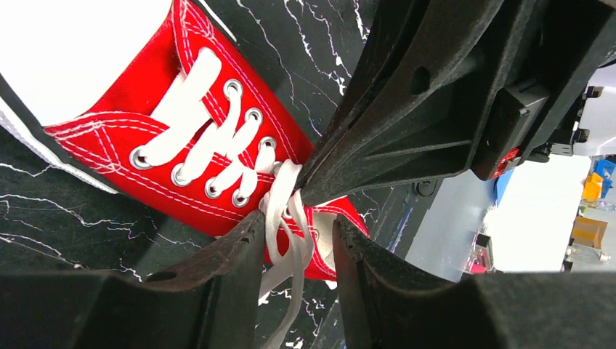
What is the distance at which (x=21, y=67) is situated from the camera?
8.7cm

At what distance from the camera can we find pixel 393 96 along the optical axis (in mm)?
112

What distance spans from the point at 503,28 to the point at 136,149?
0.123m

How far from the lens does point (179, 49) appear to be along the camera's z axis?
11.5 cm

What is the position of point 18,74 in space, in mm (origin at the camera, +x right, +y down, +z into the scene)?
(-79, -29, 87)

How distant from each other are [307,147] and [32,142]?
0.115 meters

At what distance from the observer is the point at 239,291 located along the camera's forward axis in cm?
9.1

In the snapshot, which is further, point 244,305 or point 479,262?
point 479,262

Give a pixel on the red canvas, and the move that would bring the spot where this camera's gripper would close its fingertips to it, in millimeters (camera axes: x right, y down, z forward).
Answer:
(131, 102), offset (-58, -44, -39)

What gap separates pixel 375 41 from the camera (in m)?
0.120

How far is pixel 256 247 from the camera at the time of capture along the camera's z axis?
0.123 meters

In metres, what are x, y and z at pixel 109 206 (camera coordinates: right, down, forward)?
(-0.093, 0.014, 0.150)

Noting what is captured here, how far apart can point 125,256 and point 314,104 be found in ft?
0.524

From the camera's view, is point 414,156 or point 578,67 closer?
point 578,67

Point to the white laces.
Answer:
[285, 218]

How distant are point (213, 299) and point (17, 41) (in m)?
0.088

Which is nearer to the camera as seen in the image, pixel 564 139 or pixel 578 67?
pixel 578 67

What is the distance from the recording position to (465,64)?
0.329 ft

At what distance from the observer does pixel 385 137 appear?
13.3 cm
